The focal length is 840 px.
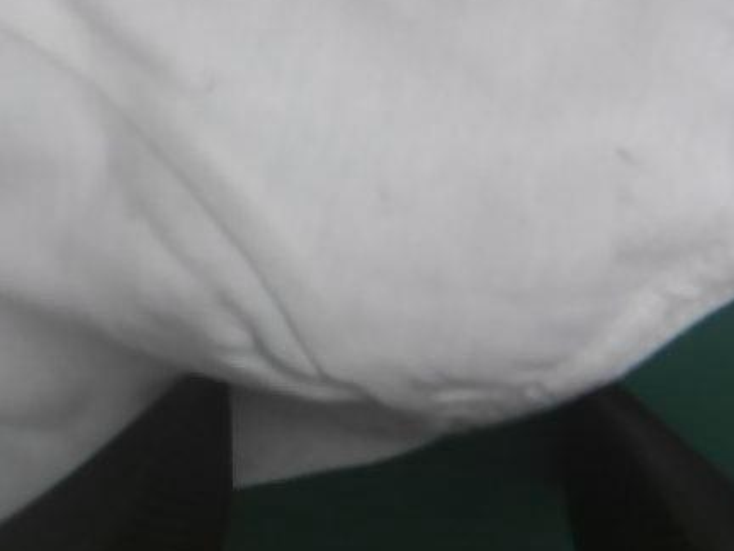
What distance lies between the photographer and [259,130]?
10.0 centimetres

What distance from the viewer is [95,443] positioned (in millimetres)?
119

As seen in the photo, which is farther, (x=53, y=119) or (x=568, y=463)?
(x=568, y=463)

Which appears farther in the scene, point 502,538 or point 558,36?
point 502,538

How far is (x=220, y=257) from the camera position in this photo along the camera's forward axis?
0.351 ft

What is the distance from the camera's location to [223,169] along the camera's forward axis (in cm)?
10.2

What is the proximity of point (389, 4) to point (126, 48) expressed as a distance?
1.19 inches

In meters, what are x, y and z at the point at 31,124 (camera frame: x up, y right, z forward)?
(0.017, -0.038, 0.096)

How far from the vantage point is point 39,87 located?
0.09 meters

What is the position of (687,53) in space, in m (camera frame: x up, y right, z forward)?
(0.025, 0.037, 0.094)

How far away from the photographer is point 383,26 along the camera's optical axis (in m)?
0.09

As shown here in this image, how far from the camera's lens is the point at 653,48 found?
9.5cm

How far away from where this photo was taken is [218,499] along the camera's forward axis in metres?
0.12

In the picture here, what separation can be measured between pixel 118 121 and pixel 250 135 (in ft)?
0.05

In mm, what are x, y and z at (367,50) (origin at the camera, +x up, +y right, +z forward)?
(26, 0, 95)

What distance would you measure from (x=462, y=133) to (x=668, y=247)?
0.03 metres

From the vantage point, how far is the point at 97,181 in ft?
0.34

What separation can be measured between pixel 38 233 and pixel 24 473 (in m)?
0.04

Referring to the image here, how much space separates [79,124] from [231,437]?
51 mm

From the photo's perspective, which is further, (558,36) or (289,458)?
(289,458)

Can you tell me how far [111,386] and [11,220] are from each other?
0.086ft
